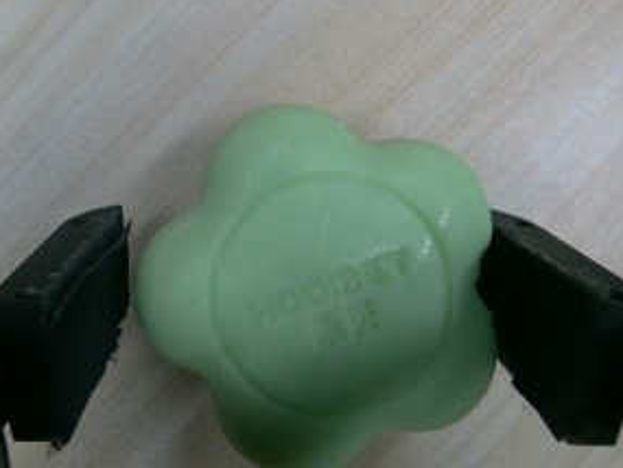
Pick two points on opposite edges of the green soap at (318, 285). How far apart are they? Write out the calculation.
Real span ≈ 5.3 cm
Endpoints: (136, 285), (473, 285)
Apparent span = 473 − 136 = 337 px
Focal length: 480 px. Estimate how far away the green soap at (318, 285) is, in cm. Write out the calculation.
Depth = focal length × real span / apparent span = 480 × 5.3 / 337 = 7.5 cm
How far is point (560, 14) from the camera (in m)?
0.113
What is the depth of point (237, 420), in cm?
7.3
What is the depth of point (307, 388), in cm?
7.6
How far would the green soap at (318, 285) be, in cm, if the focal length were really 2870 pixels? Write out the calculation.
Depth = focal length × real span / apparent span = 2870 × 5.3 / 337 = 45.1 cm
